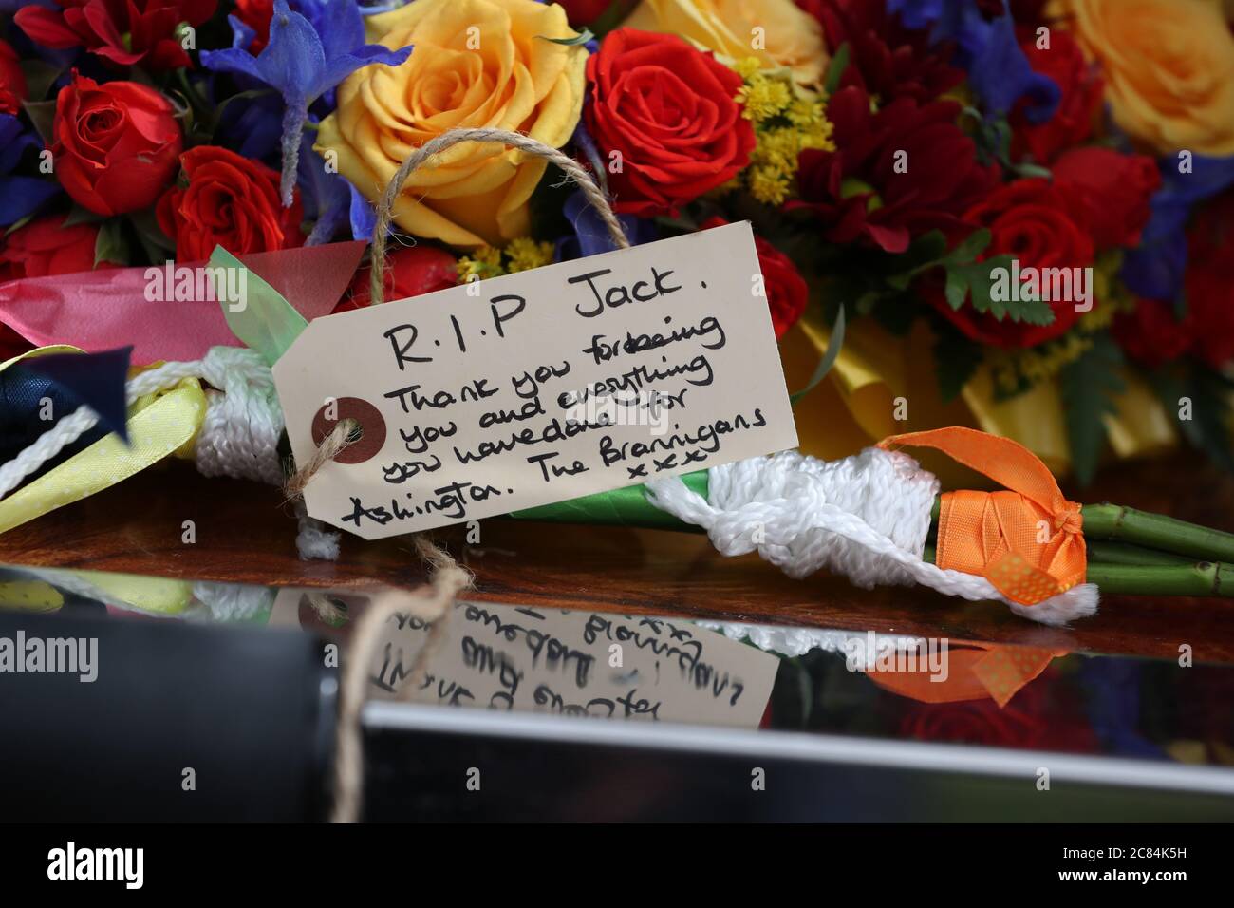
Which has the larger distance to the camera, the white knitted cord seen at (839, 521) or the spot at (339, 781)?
The white knitted cord seen at (839, 521).

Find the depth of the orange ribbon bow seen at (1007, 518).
35.1 centimeters.

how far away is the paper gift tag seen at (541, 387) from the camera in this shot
35.1 centimeters.

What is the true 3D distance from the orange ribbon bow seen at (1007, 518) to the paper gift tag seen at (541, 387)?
11.3 centimeters.

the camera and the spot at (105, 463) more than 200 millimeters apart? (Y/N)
Y.

